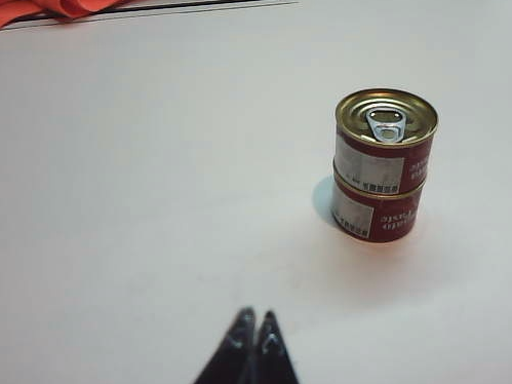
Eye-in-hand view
Q: lateral offset of the gold lid at <391, 107> from the end effector's fingertips. Reply in plain English.
Around 5.5 centimetres right.
How far away along the pointing direction is the gold lid at <391, 107> from the gripper fingertips? Reply in plain English.
Close to 16.1 centimetres.
